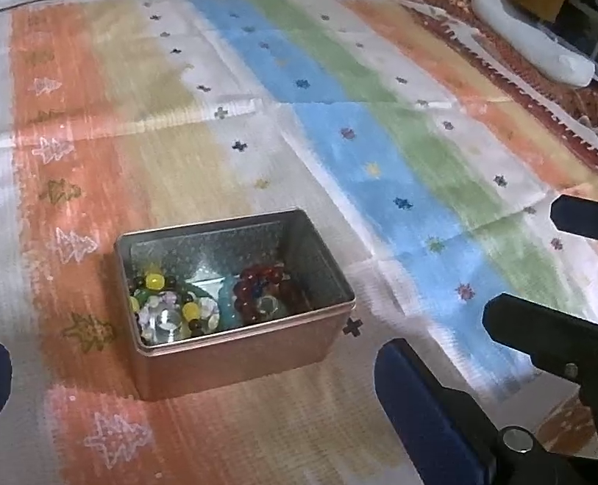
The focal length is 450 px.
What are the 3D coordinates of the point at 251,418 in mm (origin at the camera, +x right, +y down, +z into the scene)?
(-26, 114, 277)

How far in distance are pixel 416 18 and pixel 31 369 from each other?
101.1 cm

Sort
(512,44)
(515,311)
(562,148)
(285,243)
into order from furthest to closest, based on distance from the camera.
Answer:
(512,44), (562,148), (285,243), (515,311)

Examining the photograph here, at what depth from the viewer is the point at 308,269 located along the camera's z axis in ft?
1.091

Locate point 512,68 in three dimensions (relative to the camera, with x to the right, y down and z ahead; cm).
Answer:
(50.2, -37.1, 89.0)

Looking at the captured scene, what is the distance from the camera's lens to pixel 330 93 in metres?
0.584

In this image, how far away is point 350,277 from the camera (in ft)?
1.235

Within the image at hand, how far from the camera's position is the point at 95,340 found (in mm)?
283

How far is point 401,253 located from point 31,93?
0.448 meters

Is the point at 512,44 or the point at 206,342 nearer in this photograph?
the point at 206,342

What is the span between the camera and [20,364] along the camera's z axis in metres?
0.248

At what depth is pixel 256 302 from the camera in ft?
1.108

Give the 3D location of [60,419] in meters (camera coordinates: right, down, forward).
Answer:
(-0.140, 0.112, 0.234)

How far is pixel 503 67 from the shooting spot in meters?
0.881

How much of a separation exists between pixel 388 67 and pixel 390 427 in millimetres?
583

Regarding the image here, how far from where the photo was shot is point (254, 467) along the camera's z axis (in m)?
0.249

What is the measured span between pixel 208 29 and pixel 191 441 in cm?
59.5

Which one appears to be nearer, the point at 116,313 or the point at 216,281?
the point at 116,313

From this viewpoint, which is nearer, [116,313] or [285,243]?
[116,313]

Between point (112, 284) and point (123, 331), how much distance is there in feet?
0.139

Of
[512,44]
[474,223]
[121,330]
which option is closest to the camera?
[121,330]

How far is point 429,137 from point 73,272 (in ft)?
1.544

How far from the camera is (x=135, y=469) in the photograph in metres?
0.230
